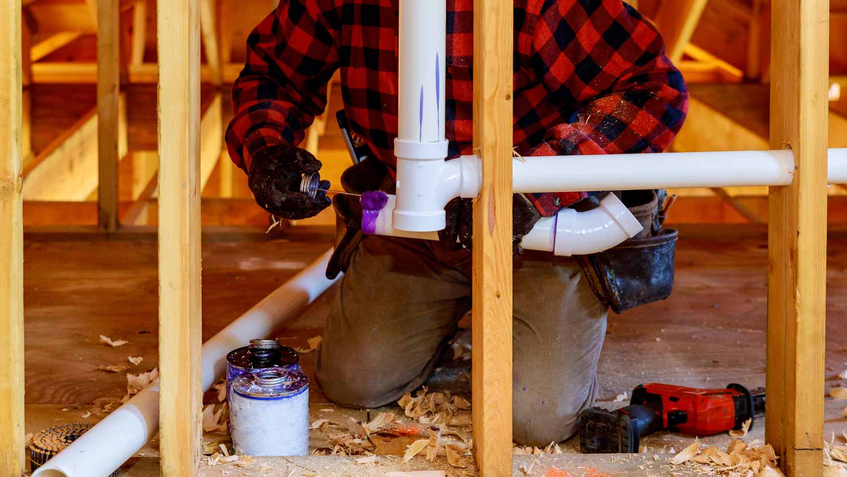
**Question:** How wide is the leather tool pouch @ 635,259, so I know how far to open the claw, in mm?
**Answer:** About 187 millimetres.

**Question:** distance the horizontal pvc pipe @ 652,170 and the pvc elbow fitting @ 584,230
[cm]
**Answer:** About 24.6 centimetres.

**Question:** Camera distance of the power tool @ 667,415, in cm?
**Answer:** About 192.3 centimetres.

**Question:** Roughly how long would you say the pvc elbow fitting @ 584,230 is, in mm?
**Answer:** About 158 millimetres.

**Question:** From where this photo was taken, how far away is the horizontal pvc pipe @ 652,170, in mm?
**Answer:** About 1643 millimetres.

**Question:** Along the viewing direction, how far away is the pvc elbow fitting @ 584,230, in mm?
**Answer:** About 1873 millimetres.

